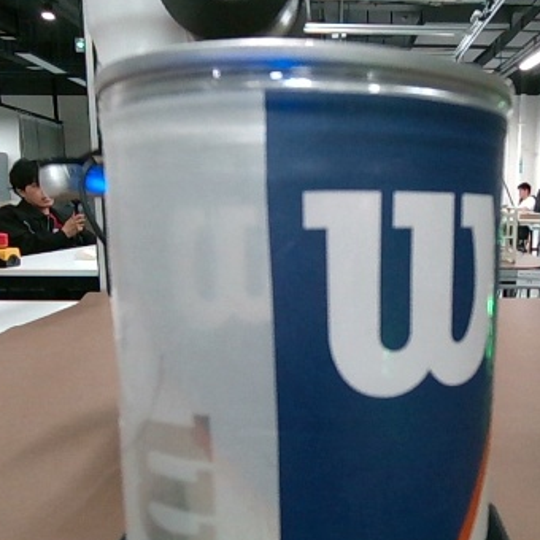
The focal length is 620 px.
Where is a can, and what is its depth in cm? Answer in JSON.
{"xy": [304, 210], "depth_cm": 8.5}
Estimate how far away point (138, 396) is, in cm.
9.9
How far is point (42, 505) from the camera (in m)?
0.392
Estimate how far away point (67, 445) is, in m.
0.489
